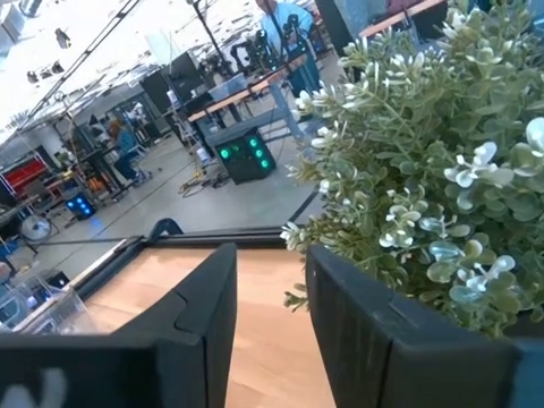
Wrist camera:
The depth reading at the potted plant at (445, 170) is 0.14 m.
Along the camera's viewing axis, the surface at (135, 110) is 5.01 m out.
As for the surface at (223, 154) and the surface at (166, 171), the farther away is the surface at (166, 171).
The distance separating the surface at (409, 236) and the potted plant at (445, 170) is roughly 0.03 m.
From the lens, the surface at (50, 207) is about 4.84 m away.
